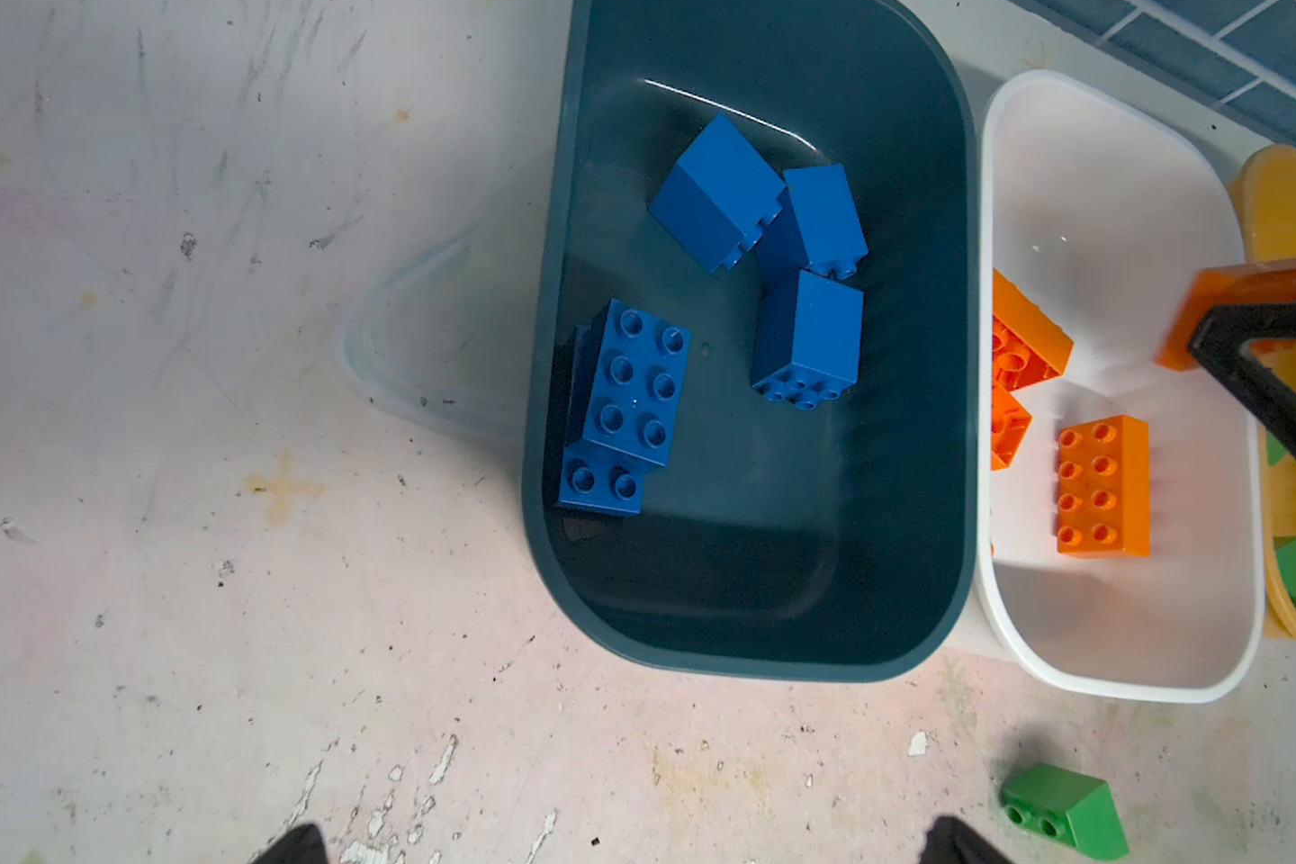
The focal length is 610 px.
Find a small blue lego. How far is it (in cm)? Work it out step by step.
Position in the image: (713, 205)
Opposite edges: (680, 157), (758, 236)
Span in pixels = √((758 − 680)² + (236 − 157)²) = 111 px
Real span ≈ 4.2 cm
Depth = focal length × real span ÷ span in pixels = 610 × 4.2 ÷ 111 = 23.1 cm
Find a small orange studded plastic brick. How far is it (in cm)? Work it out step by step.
Position in the image: (1103, 449)
Opposite edges: (1103, 419), (1103, 556)
Span in pixels = 556 − 419 = 137 px
Real span ≈ 6.4 cm
Depth = focal length × real span ÷ span in pixels = 610 × 6.4 ÷ 137 = 28.5 cm
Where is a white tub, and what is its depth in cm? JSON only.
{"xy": [1109, 220], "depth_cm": 31.6}
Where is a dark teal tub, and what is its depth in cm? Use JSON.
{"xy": [791, 565], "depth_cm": 26.4}
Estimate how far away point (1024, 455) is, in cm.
31.7
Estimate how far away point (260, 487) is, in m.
0.208
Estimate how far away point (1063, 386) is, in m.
0.332
